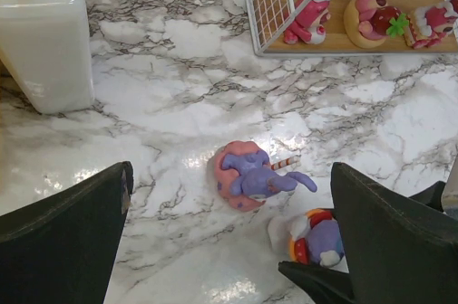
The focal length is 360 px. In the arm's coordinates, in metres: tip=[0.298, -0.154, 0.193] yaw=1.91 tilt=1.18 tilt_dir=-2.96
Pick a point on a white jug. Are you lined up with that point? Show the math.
White jug: pixel (25, 4)
Going straight down, the gripper lands at: (166, 201)
Gap right in the picture ≈ -0.089 m
Gap up in the picture ≈ 0.070 m
Picture right, in the arm's axes = (cos(yaw), sin(yaw)) = (cos(1.91), sin(1.91)) = (-0.333, 0.943)
Picture up, in the arm's axes = (-sin(yaw), cos(yaw)) = (-0.943, -0.333)
Move = gap right · picture right + gap up · picture up = -0.089 · (-0.333, 0.943) + 0.070 · (-0.943, -0.333) = (-0.036, -0.107) m
Target = tip + move = (0.298, -0.154) + (-0.036, -0.107) = (0.262, -0.261) m
Length of the move = √((-0.036)² + (-0.107)²) = 0.113 m
Lined up (within 0.02 m)? 0.113 ≥ 0.02, so no
